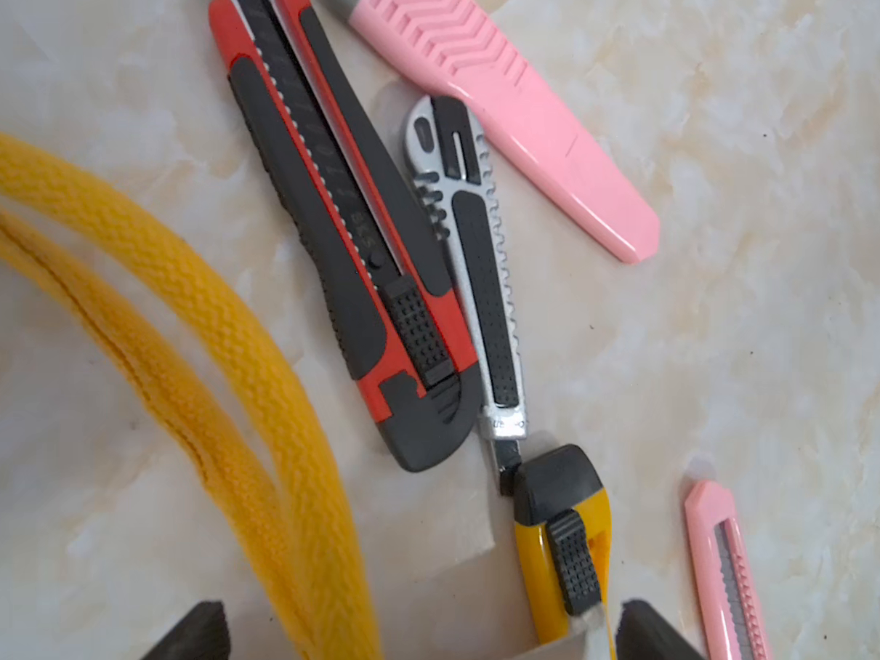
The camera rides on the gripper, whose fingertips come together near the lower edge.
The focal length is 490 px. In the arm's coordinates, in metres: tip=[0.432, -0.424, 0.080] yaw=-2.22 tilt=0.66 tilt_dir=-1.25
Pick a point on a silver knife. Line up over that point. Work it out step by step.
Silver knife: pixel (474, 254)
Going straight down, the gripper lands at: (342, 536)
Error right in the image: about 0.040 m
Error up in the image: about 0.085 m
Image right, in the arm's axes = (cos(yaw), sin(yaw)) = (cos(-2.22), sin(-2.22)) = (-0.605, -0.797)
Image up, in the arm's axes = (-sin(yaw), cos(yaw)) = (0.797, -0.605)
Move = error right * image right + error up * image up = 0.040 * (-0.605, -0.797) + 0.085 * (0.797, -0.605) = (0.044, -0.083) m
Target = tip + move = (0.432, -0.424) + (0.044, -0.083) = (0.476, -0.507) m
Distance to move = sqrt(0.044^2 + (-0.083)^2) = 0.094 m
Lined up before the move (within 0.02 m)? 0.094 >= 0.02, so no
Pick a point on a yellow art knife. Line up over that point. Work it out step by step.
Yellow art knife: pixel (564, 534)
Going straight down, the gripper lands at: (342, 536)
Error right in the image: about 0.071 m
Error up in the image: about -0.003 m
Image right, in the arm's axes = (cos(yaw), sin(yaw)) = (cos(-2.22), sin(-2.22)) = (-0.605, -0.797)
Image up, in the arm's axes = (-sin(yaw), cos(yaw)) = (0.797, -0.605)
Move = error right * image right + error up * image up = 0.071 * (-0.605, -0.797) + (-0.003) * (0.797, -0.605) = (-0.045, -0.055) m
Target = tip + move = (0.432, -0.424) + (-0.045, -0.055) = (0.387, -0.479) m
Distance to move = sqrt((-0.045)^2 + (-0.055)^2) = 0.071 m
Lined up before the move (within 0.02 m)? 0.071 >= 0.02, so no
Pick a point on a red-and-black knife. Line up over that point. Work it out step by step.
Red-and-black knife: pixel (338, 232)
Going straight down, the gripper lands at: (342, 536)
Error right in the image: about -0.005 m
Error up in the image: about 0.086 m
Image right, in the arm's axes = (cos(yaw), sin(yaw)) = (cos(-2.22), sin(-2.22)) = (-0.605, -0.797)
Image up, in the arm's axes = (-sin(yaw), cos(yaw)) = (0.797, -0.605)
Move = error right * image right + error up * image up = -0.005 * (-0.605, -0.797) + 0.086 * (0.797, -0.605) = (0.072, -0.048) m
Target = tip + move = (0.432, -0.424) + (0.072, -0.048) = (0.504, -0.472) m
Distance to move = sqrt(0.072^2 + (-0.048)^2) = 0.087 m
Lined up before the move (within 0.02 m)? 0.087 >= 0.02, so no
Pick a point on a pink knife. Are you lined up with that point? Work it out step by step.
Pink knife: pixel (490, 81)
Going straight down, the gripper lands at: (342, 536)
Error right in the image: about 0.047 m
Error up in the image: about 0.141 m
Image right, in the arm's axes = (cos(yaw), sin(yaw)) = (cos(-2.22), sin(-2.22)) = (-0.605, -0.797)
Image up, in the arm's axes = (-sin(yaw), cos(yaw)) = (0.797, -0.605)
Move = error right * image right + error up * image up = 0.047 * (-0.605, -0.797) + 0.141 * (0.797, -0.605) = (0.084, -0.123) m
Target = tip + move = (0.432, -0.424) + (0.084, -0.123) = (0.516, -0.547) m
Distance to move = sqrt(0.084^2 + (-0.123)^2) = 0.149 m
Lined up (within 0.02 m)? 0.149 >= 0.02, so no
